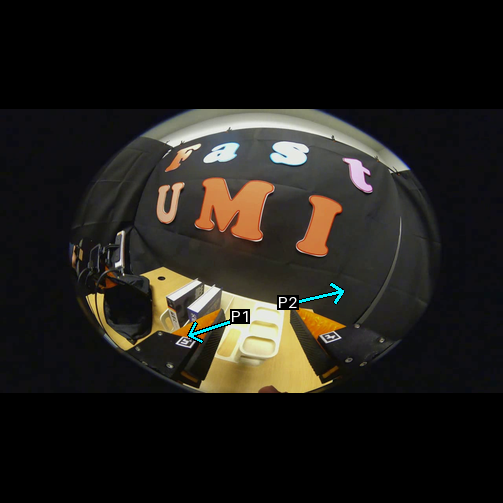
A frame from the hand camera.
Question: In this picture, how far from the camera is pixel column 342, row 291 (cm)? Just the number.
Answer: 55.2

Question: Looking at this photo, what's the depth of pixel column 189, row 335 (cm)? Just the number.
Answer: 7.7

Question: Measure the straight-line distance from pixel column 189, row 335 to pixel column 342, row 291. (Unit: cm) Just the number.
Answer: 76.0

